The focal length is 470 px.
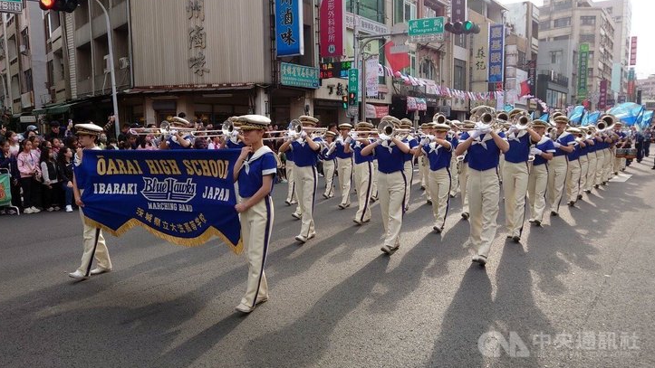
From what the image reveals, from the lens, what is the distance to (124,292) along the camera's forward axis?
530 cm

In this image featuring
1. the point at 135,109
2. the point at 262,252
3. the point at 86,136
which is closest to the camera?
the point at 262,252

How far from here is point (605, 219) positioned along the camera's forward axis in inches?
377

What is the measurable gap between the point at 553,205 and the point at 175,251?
25.0 feet

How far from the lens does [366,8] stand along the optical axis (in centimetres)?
2799

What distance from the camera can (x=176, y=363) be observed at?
12.0 ft

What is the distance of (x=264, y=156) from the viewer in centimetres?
469

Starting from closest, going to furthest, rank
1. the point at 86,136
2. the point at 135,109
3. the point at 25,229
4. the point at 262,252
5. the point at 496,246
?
the point at 262,252 < the point at 86,136 < the point at 496,246 < the point at 25,229 < the point at 135,109

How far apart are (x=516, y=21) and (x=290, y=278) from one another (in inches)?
2362

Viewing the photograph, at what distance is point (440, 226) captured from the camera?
8411mm

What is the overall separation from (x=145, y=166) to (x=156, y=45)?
19715 mm

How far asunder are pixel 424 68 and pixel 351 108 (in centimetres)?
1439

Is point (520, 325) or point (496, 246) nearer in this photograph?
point (520, 325)

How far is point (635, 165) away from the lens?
23222 mm

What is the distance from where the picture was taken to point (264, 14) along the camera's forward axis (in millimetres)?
21058

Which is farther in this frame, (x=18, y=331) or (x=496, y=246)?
(x=496, y=246)

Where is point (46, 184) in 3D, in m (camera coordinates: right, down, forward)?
(-6.88, 0.02, 11.43)

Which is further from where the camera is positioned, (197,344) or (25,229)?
(25,229)

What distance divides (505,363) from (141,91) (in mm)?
22170

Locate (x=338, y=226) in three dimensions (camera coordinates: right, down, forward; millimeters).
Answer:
(206, 812, 8954)

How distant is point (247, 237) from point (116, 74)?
2393cm

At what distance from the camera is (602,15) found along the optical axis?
258 feet

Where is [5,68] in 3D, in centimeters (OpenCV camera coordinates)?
(-3148, -1134, 4575)
